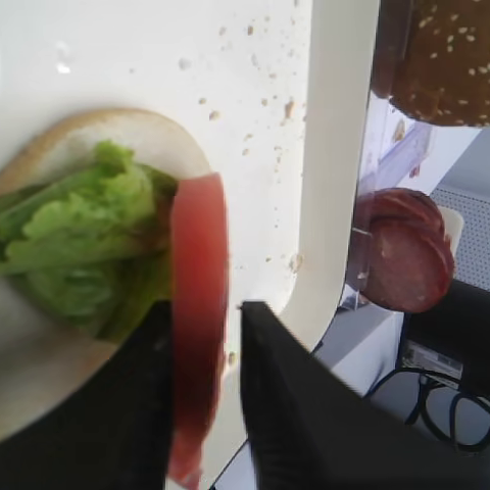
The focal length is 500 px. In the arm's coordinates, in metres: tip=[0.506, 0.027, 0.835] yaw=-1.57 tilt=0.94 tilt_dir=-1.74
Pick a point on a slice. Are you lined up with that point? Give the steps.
Slice: pixel (196, 316)
Going straight down, the gripper lands at: (140, 301)
Offset right in the picture ≈ -0.012 m, after correcting for the viewing angle (in raw pixels, the point is right of the landing spot)
Offset up in the picture ≈ 0.017 m, after correcting for the viewing angle (in raw pixels, the point is below the landing spot)
Picture right, in the arm's axes = (cos(yaw), sin(yaw)) = (cos(-1.57), sin(-1.57)) = (0.001, -1.000)
Picture up, in the arm's axes = (-sin(yaw), cos(yaw)) = (1.000, 0.001)
Move = offset right × picture right + offset up × picture up = -0.012 × (0.001, -1.000) + 0.017 × (1.000, 0.001) = (0.017, 0.012) m
New position = tip + move = (0.506, 0.027) + (0.017, 0.012) = (0.523, 0.039) m
Distance to move = √(0.017² + 0.012²) = 0.021 m
Lined up (within 0.02 m)? 0.021 ≥ 0.02, so no
